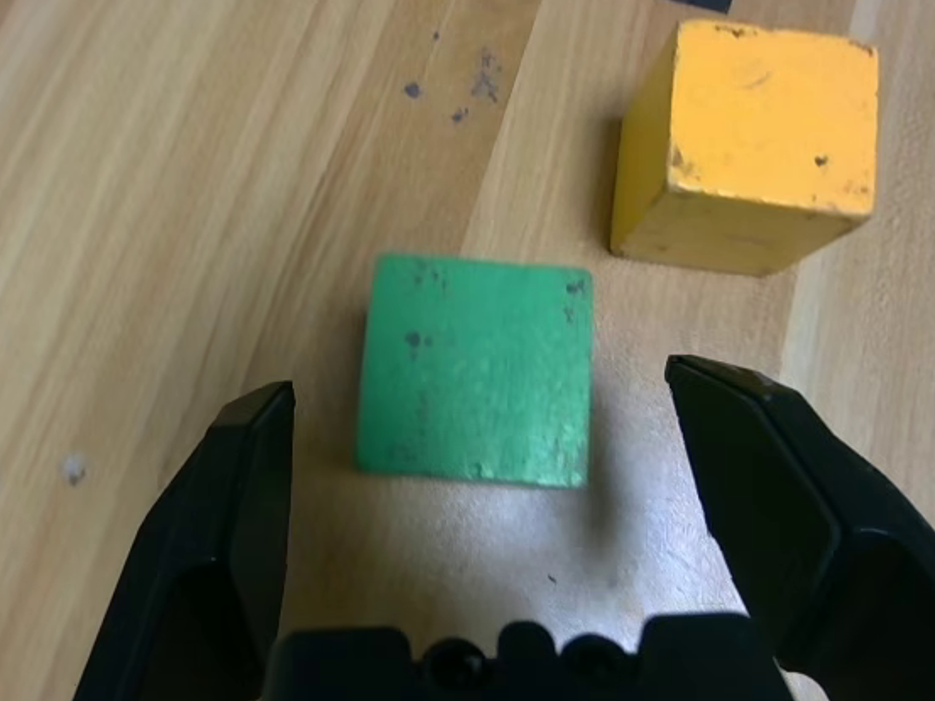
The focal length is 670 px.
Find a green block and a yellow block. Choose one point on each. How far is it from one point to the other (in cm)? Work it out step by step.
Green block: pixel (477, 352), depth ≈ 12.1 cm
Yellow block: pixel (748, 149), depth ≈ 13.0 cm
Difference in the image plane ≈ 6.7 cm
Depth difference = 13.0 − 12.1 = 0.9 cm
Straight-line distance = √(difference in the image plane² + depth difference²) = √(6.7² + 0.9²) = 6.8 cm
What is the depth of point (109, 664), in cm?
6.5
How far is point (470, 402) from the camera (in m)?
0.120
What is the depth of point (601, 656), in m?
0.062
